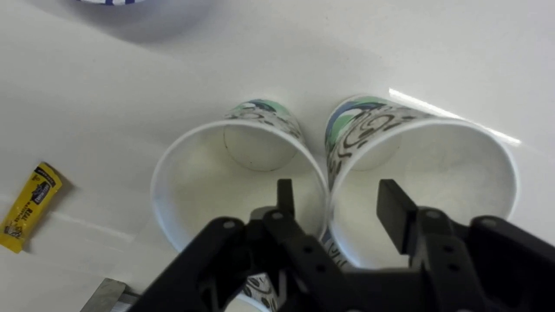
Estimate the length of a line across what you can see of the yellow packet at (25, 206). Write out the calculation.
True span: about 2.6 cm
Edges: (16, 200), (40, 215)
Apparent span = sqrt((40 - 16)^2 + (215 - 200)^2) = 28 px
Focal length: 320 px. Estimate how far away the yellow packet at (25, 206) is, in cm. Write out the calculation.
Distance = focal length * true span / apparent span = 320 * 2.6 / 28 = 29.7 cm
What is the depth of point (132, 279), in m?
0.33
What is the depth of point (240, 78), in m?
0.24
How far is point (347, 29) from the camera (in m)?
0.22
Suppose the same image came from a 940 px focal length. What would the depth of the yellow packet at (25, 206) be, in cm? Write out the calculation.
Distance = focal length * true span / apparent span = 940 * 2.6 / 28 = 87.3 cm
